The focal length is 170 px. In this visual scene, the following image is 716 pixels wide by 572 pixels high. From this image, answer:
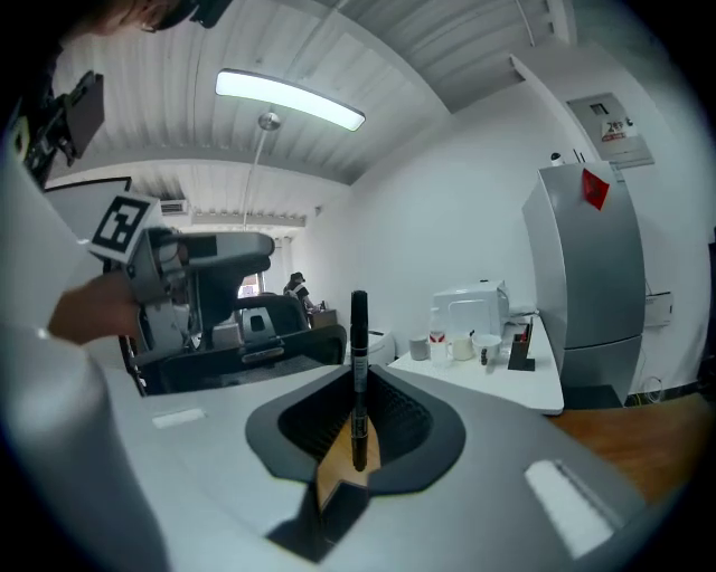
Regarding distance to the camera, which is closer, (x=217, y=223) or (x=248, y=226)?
(x=217, y=223)

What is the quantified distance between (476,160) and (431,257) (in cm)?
94.9

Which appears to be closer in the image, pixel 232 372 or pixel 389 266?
pixel 232 372

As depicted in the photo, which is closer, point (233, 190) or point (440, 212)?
point (440, 212)

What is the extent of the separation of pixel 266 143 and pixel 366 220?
5.003 ft

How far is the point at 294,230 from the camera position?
13.401 ft

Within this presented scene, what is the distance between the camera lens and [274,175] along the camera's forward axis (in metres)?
2.007

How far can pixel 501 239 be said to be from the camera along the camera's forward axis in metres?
1.032

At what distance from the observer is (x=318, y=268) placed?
3.280 metres

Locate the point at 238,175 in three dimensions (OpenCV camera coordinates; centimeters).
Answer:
(-166.8, -147.4, 177.2)

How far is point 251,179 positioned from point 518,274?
2.898 metres

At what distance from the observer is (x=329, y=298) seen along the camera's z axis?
10.042ft

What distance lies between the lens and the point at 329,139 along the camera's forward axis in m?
1.568

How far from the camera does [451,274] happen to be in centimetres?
138.3

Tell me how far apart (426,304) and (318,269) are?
7.568ft

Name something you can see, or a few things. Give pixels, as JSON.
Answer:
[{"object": "marker", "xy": [359, 359]}]

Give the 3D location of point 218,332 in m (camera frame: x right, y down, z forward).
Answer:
(-0.356, 0.122, 0.340)

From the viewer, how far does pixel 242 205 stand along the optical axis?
2479 millimetres
